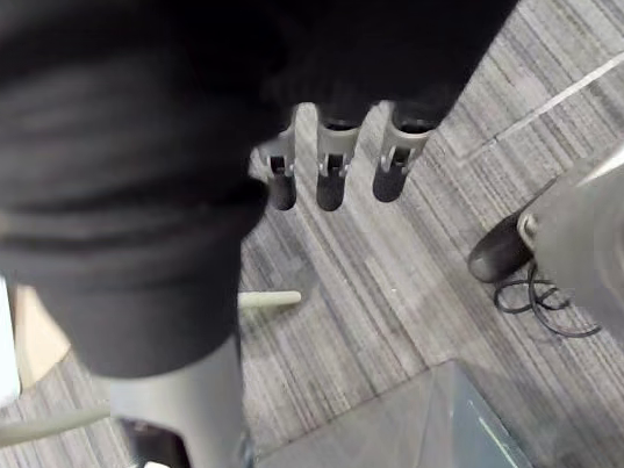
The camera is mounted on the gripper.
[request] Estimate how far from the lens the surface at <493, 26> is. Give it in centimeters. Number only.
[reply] 7.5
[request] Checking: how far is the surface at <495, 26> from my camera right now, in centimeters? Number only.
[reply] 7.5
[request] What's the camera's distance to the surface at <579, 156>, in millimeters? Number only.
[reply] 480
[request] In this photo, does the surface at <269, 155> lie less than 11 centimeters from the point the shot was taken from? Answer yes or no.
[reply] no
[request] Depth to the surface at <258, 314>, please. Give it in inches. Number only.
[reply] 25.9
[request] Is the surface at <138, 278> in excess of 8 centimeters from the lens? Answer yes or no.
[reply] no
